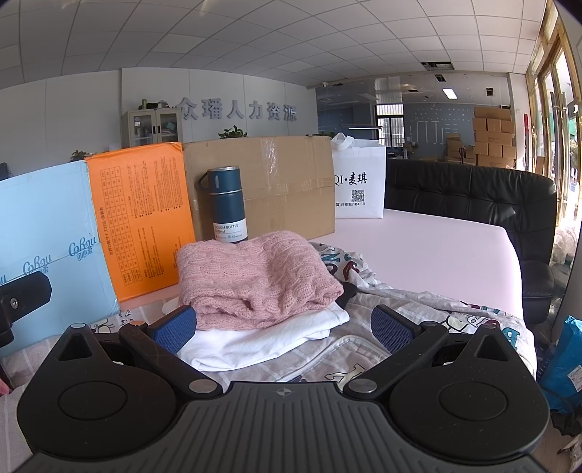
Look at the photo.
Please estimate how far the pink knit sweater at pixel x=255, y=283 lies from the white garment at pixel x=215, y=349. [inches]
Approx. 4.2 inches

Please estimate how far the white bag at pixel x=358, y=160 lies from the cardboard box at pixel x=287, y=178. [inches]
Approx. 11.2 inches

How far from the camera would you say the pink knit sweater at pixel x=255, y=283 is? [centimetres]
Approx. 36.1 centimetres

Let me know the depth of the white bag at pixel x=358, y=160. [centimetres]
Approx. 79.9 centimetres

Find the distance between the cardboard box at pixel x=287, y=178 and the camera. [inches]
Approx. 25.8 inches

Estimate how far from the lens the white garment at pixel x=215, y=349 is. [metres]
Approx. 0.293 metres

